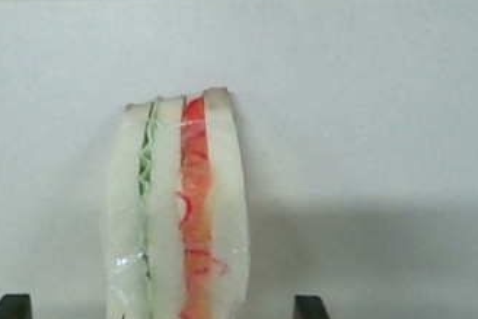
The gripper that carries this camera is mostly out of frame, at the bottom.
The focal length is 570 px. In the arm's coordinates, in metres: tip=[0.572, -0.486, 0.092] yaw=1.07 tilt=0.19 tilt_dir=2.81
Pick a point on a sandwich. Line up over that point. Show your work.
Sandwich: pixel (178, 286)
Spot straight below the gripper: (175, 285)
Offset right in the picture ≈ 0.001 m
Offset up in the picture ≈ 0.000 m
Picture right, in the arm's axes = (cos(yaw), sin(yaw)) = (cos(1.07), sin(1.07)) = (0.480, 0.877)
Picture up, in the arm's axes = (-sin(yaw), cos(yaw)) = (-0.877, 0.480)
Move = offset right · picture right + offset up · picture up = 0.001 · (0.480, 0.877) + 0.000 · (-0.877, 0.480) = (0.000, 0.001) m
Target = tip + move = (0.572, -0.486) + (0.000, 0.001) = (0.572, -0.485) m
Distance to move = √(0.000² + 0.001²) = 0.001 m
Lined up already (within 0.02 m)? 0.001 < 0.02, so yes
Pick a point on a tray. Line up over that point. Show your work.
Tray: pixel (467, 155)
Spot straight below the gripper: (175, 285)
Offset right in the picture ≈ 0.123 m
Offset up in the picture ≈ 0.044 m
Picture right, in the arm's axes = (cos(yaw), sin(yaw)) = (cos(1.07), sin(1.07)) = (0.480, 0.877)
Picture up, in the arm's axes = (-sin(yaw), cos(yaw)) = (-0.877, 0.480)
Move = offset right · picture right + offset up · picture up = 0.123 · (0.480, 0.877) + 0.044 · (-0.877, 0.480) = (0.020, 0.129) m
Target = tip + move = (0.572, -0.486) + (0.020, 0.129) = (0.592, -0.357) m
Distance to move = √(0.020² + 0.129²) = 0.131 m
Lined up already (within 0.02 m)? 0.131 ≥ 0.02, so no
